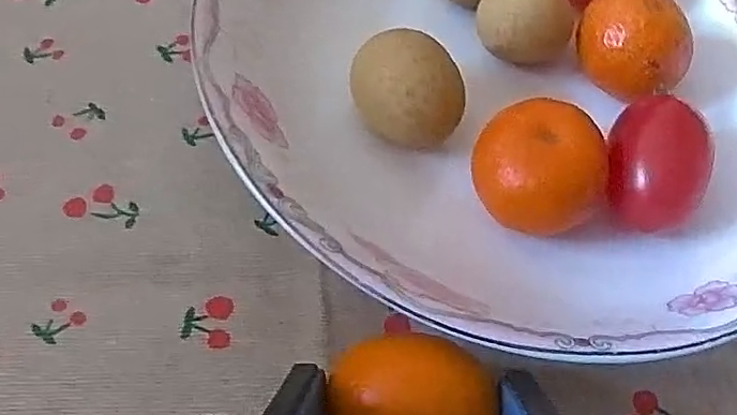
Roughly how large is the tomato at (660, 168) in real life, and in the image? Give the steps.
Real size: about 3.4 cm
Opposite edges: (659, 231), (662, 95)
Size in the image = sqrt((662 - 659)^2 + (231 - 95)^2) = 136 px
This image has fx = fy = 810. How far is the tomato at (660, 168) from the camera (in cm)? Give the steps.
Depth = focal length * real size / size in the image = 810 * 3.4 / 136 = 20.2 cm
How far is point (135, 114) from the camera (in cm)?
20.6
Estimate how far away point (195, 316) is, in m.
0.18
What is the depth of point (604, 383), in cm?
18.7
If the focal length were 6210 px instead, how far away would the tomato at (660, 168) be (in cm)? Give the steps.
Depth = focal length * real size / size in the image = 6210 * 3.4 / 136 = 155.2 cm
